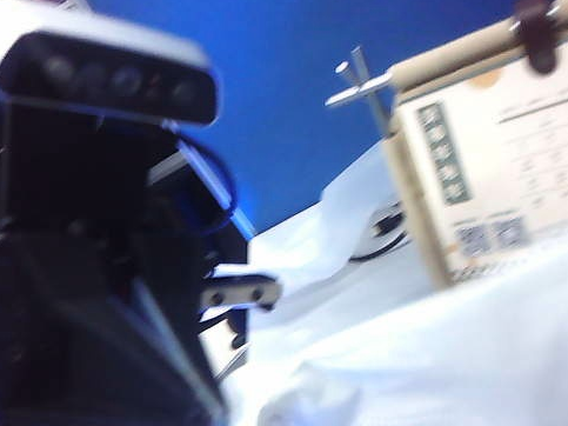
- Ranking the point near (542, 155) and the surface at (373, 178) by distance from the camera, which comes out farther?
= surface at (373, 178)
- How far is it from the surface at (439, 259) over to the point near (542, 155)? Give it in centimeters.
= 8.5
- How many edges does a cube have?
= 12 edges
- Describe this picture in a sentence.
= A blurry, tilted view shows a dark device with a rounded bar on top at the left, a printed beige-framed panel at the right, white sheeting below and a bright blue background.
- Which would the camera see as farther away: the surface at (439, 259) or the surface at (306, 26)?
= surface at (306, 26)
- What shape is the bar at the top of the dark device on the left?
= It is a long rectangle with rounded corners.
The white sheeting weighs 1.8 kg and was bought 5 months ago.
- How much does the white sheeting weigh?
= 1.8 kg
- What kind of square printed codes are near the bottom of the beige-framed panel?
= QR
